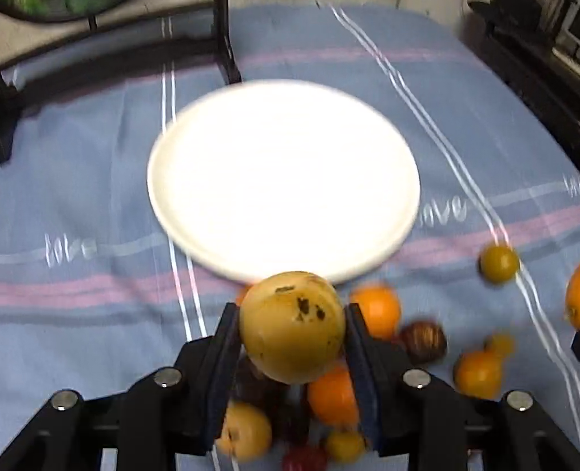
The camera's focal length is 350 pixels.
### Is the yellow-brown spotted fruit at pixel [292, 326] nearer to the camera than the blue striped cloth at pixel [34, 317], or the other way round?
The yellow-brown spotted fruit is nearer.

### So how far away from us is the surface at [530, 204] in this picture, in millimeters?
The camera is 342 millimeters from the surface at [530, 204].

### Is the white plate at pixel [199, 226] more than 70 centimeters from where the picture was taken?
no

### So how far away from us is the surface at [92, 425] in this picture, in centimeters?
6.3 centimeters from the camera.

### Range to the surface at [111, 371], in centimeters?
Maybe 23.6 centimeters.

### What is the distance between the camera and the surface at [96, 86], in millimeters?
427 millimeters.

